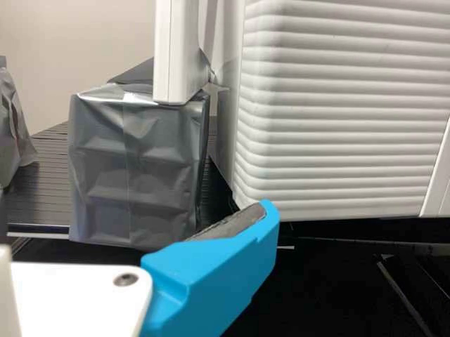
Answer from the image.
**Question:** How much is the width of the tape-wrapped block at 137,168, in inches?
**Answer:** 3.5

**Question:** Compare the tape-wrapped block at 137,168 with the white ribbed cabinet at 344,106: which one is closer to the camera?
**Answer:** white ribbed cabinet

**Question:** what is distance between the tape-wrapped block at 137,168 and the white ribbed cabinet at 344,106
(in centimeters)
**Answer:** 13.7

